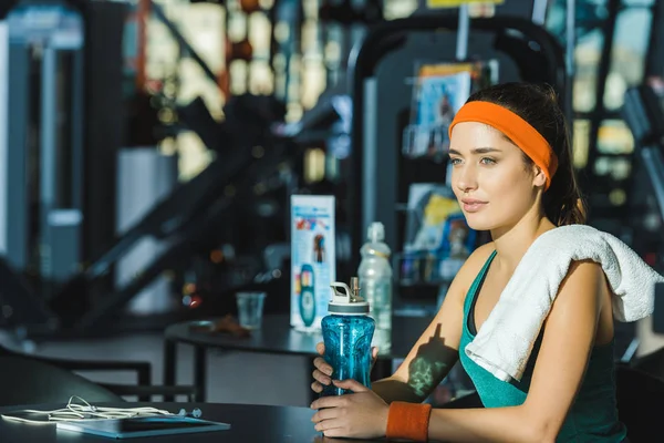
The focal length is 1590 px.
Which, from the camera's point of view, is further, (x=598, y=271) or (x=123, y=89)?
(x=123, y=89)

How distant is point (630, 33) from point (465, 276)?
1172cm

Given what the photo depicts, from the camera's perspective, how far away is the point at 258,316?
429 centimetres

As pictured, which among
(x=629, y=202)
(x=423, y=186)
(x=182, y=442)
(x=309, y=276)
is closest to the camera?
(x=182, y=442)

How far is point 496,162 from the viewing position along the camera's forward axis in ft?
7.85

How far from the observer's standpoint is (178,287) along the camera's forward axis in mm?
13524

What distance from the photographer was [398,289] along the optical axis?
6.37m

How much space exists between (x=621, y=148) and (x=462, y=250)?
917 centimetres

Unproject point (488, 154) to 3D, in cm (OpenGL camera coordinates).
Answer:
(24, 10, -240)

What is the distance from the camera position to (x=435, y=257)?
601cm

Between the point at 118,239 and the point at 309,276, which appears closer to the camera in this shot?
the point at 309,276

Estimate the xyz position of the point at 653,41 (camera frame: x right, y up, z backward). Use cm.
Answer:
(288, 161, -1429)

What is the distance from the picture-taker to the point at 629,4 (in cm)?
1366

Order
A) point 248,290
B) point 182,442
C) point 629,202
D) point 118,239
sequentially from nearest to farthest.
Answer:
point 182,442 < point 248,290 < point 118,239 < point 629,202

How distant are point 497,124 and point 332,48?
1364 centimetres

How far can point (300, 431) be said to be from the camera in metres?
2.22

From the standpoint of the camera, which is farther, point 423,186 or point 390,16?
point 390,16

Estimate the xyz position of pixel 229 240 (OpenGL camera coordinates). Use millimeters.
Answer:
(-875, -165, -13610)

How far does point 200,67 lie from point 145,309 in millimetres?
2388

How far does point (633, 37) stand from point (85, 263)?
530cm

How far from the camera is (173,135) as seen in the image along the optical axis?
14077 millimetres

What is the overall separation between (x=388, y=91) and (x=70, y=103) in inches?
280

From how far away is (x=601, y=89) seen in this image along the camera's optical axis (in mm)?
14586
